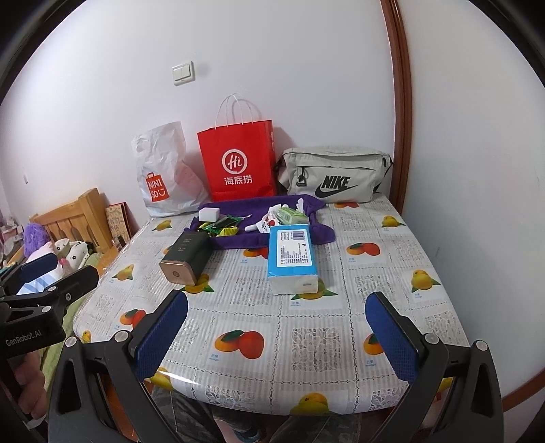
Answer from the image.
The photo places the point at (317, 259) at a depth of 46.6 cm.
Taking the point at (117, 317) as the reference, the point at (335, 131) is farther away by 34.5 cm.
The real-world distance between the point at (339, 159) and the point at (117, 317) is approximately 75.9 cm.
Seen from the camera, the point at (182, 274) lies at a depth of 40.9 cm.
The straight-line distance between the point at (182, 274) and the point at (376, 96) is 84.4 cm.
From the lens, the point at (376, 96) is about 59.6 cm away.
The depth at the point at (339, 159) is 62.8 cm.
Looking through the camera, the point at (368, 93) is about 59.3 cm away.
